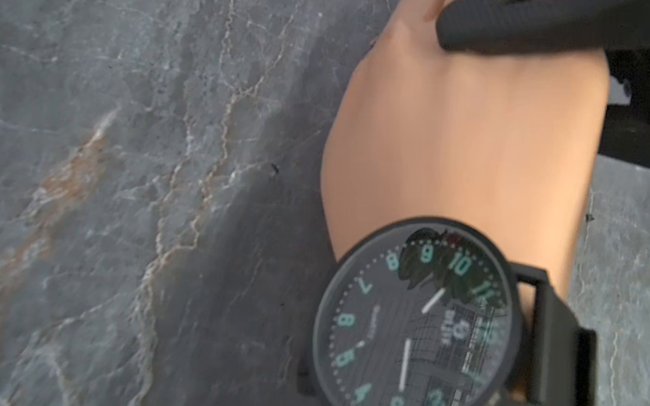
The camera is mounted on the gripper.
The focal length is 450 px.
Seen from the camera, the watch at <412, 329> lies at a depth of 9 centimetres.
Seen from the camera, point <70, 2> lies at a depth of 17 centimetres.
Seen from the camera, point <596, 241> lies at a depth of 18 centimetres.
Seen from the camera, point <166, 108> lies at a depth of 16 centimetres.
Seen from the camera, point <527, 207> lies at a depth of 10 centimetres.
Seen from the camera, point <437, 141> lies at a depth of 11 centimetres.
